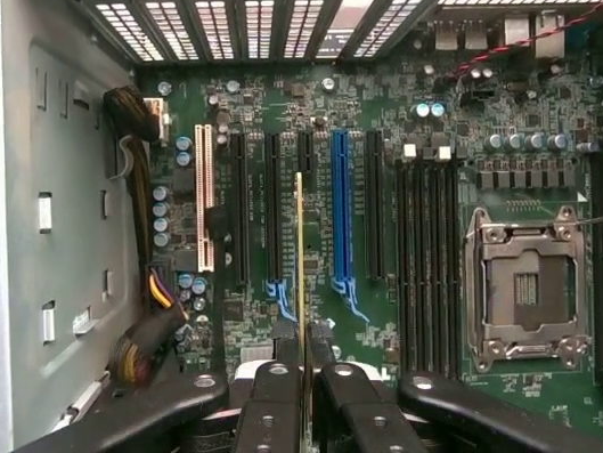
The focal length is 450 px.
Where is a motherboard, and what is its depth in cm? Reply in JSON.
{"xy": [451, 258], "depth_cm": 27.5}
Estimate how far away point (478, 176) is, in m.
0.276
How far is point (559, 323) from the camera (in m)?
0.275
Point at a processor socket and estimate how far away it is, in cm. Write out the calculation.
Location: (526, 267)
Opposite edges: (524, 223), (529, 358)
Span in the image = sqrt((529 - 524)**2 + (358 - 223)**2) = 135 px
True span ~ 8.3 cm
Depth = focal length * true span / span in the image = 450 * 8.3 / 135 = 27.7 cm
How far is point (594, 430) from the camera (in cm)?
28.1
